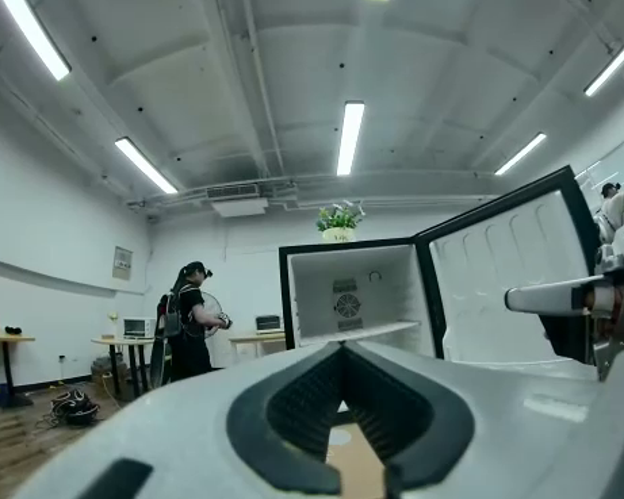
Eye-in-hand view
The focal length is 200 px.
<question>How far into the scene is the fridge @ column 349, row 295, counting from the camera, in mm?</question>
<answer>722 mm</answer>
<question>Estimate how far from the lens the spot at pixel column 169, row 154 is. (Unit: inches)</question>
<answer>109.3 in</answer>
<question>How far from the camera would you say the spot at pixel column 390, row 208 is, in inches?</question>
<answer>149.9 in</answer>
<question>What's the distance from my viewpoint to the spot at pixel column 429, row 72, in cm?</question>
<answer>191.8 cm</answer>
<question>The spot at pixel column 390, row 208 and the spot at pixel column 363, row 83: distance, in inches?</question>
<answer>91.8 in</answer>
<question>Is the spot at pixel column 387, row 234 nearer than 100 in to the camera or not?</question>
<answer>no</answer>
